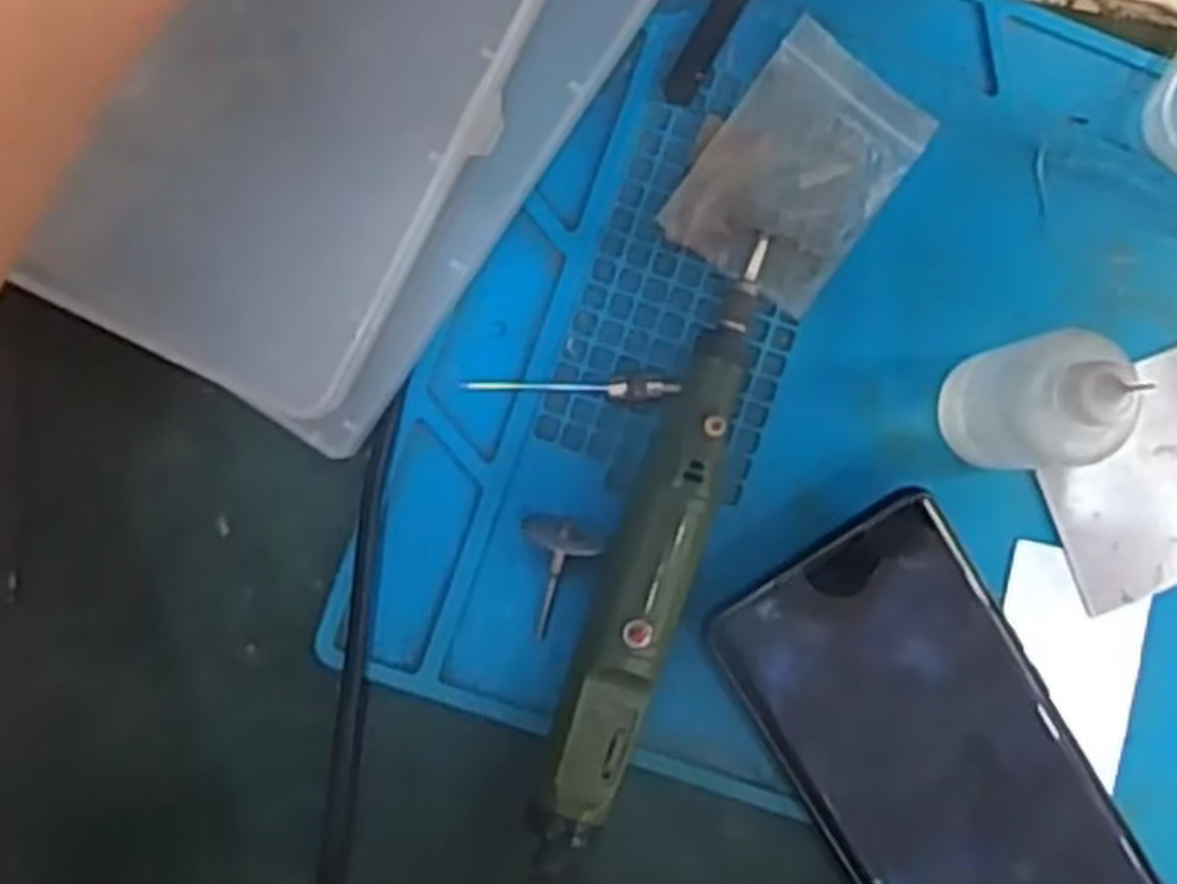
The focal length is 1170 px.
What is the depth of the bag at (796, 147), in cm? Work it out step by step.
Edge pixels: (869, 69), (720, 273)
Physical size across the line of sight ≈ 7.3 cm
Apparent size = √((869 - 720)² + (273 - 69)²) = 253 px
Depth = focal length × physical size / apparent size = 1170 × 7.3 / 253 = 33.8 cm
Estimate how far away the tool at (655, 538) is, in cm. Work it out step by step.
Edge pixels: (763, 237), (555, 839)
Physical size across the line of sight ≈ 17.8 cm
Apparent size = √((763 - 555)² + (839 - 237)²) = 637 px
Depth = focal length × physical size / apparent size = 1170 × 17.8 / 637 = 32.7 cm
